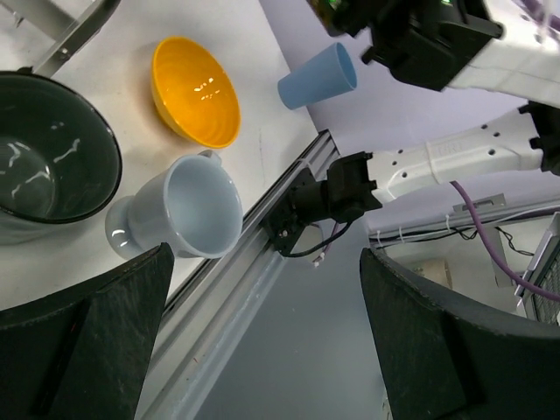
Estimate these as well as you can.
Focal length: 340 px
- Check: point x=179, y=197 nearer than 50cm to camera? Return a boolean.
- true
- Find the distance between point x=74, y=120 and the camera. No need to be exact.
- The distance from the camera to point x=74, y=120 is 22cm.
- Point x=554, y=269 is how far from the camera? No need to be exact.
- From the viewpoint of this photo, point x=554, y=269 is 60cm away.
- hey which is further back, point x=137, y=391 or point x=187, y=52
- Comparing point x=137, y=391 with point x=187, y=52, the object at greater depth is point x=187, y=52.
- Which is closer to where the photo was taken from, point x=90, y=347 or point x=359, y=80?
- Out of point x=90, y=347 and point x=359, y=80, closest to the camera is point x=90, y=347.
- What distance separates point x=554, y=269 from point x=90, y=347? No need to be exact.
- Going straight from point x=554, y=269 to point x=90, y=347 covers 75cm.
